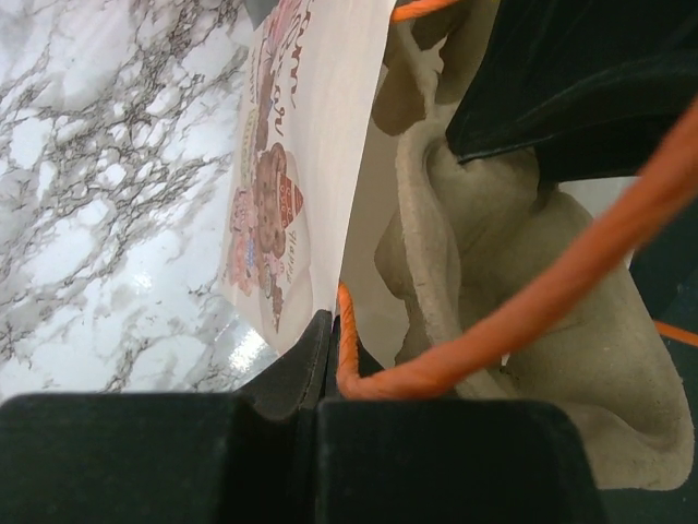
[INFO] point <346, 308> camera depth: 13.1 centimetres.
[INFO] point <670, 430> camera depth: 11.6 centimetres.
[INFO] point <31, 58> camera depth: 44.6 centimetres.
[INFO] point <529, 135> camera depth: 11.0 centimetres.
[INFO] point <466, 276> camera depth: 15.9 centimetres.
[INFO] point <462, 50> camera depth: 20.2 centimetres.
